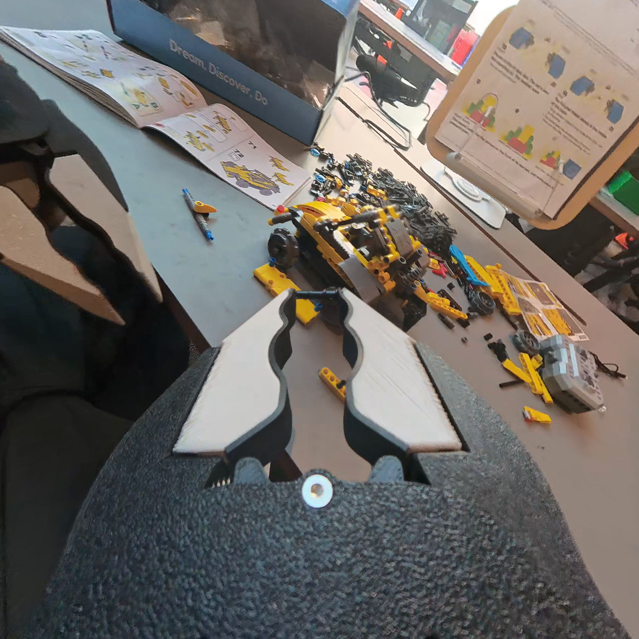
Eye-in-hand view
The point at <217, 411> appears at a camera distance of 7.2 cm.
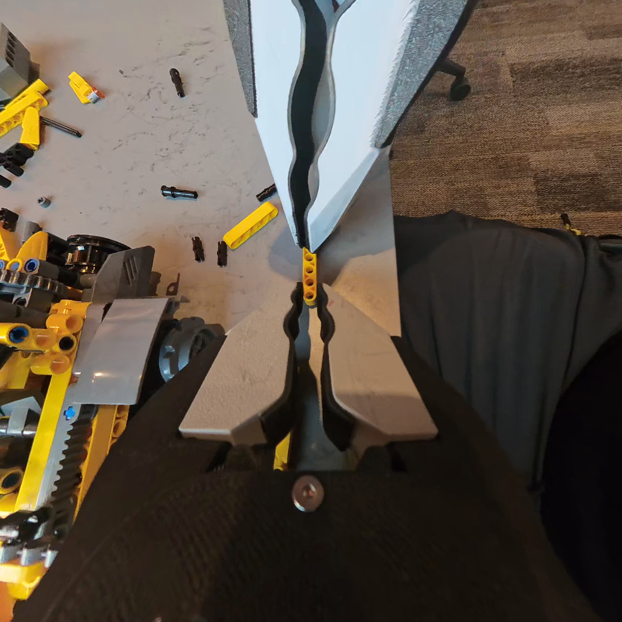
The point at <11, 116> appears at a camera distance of 21.9 cm.
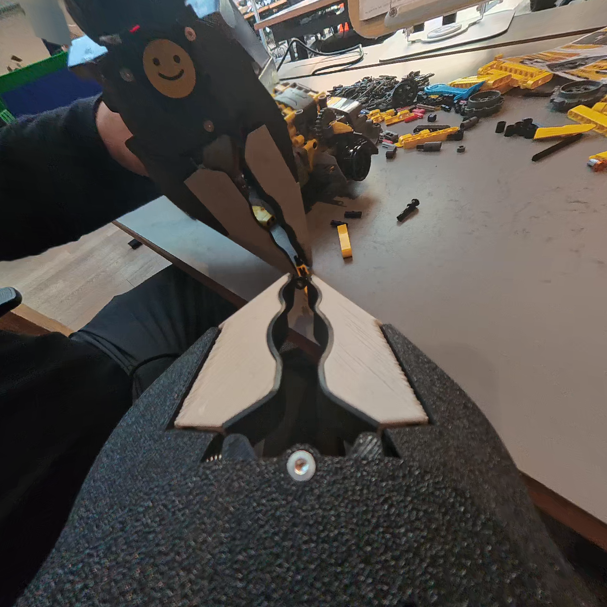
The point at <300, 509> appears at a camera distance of 4.6 cm.
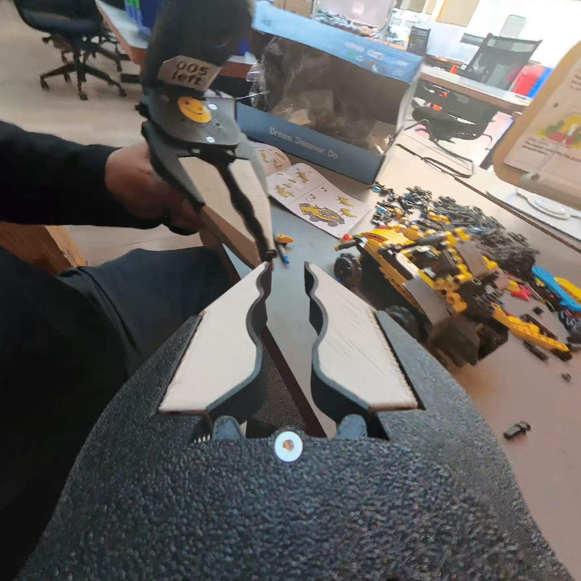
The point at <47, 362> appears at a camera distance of 18.2 cm.
